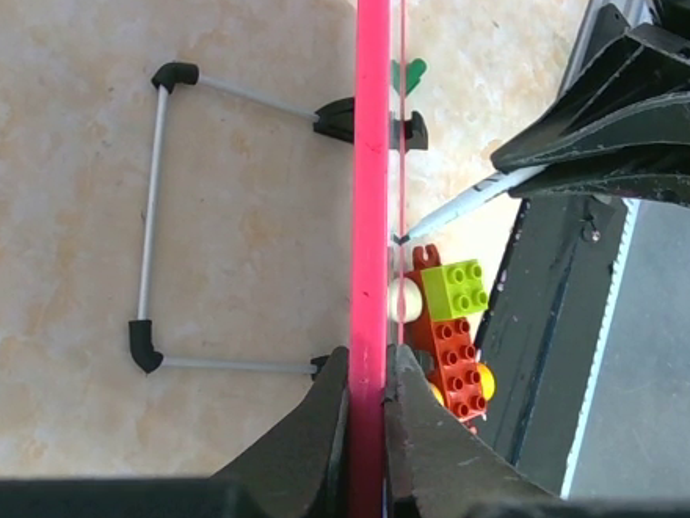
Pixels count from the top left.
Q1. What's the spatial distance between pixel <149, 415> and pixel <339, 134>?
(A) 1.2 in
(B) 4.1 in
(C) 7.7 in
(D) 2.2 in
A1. C

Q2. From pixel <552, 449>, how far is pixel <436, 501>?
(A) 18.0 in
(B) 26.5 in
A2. A

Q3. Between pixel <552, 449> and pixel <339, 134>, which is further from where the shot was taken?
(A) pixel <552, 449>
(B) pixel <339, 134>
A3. A

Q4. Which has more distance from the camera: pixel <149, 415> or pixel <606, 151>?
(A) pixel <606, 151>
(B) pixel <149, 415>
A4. B

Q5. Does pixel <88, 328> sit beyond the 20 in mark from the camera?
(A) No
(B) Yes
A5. A

